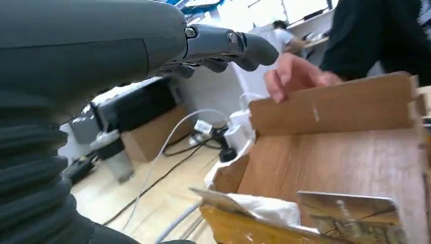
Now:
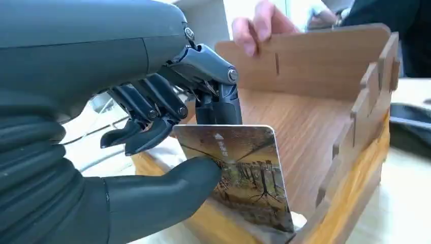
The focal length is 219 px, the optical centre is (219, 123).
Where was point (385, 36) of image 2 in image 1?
[407, 79]
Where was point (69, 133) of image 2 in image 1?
[107, 208]
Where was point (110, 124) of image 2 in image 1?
[147, 190]
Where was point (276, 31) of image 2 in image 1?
[306, 84]
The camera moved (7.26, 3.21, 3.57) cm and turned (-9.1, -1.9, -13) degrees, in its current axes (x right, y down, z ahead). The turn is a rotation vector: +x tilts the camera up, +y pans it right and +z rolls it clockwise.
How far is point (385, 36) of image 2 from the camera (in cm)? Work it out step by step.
Same point in image 1: (407, 79)
Lens distortion: small
Corrected for the turn = (407, 79) rotated by (9.1, 1.9, 13) degrees = (435, 88)
Disparity in y = 88 − 36 = 52 px
Pixels from centre = 88 − 123 = -35 px
Depth = (focal length × move down − pixels from centre × move ahead) ÷ disparity = (219 × 3.21 − (-35) × 3.57) ÷ 52 = (702.99 − (-124.95)) ÷ 52 = 827.94 ÷ 52 = 15.9 cm
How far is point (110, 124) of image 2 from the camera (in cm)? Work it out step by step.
Same point in image 1: (147, 190)
Lens distortion: small
Corrected for the turn = (147, 190) rotated by (9.1, 1.9, 13) degrees = (148, 137)
Disparity in x = 148 − 110 = 38 px
Pixels from centre = 148 − 219 = -71 px
Depth = (focal length × move right − pixels from centre × move ahead) ÷ disparity = (219 × 7.26 − (-71) × 3.57) ÷ 38 = (1589.94 − (-253.47)) ÷ 38 = 1843.41 ÷ 38 = 48.5 cm
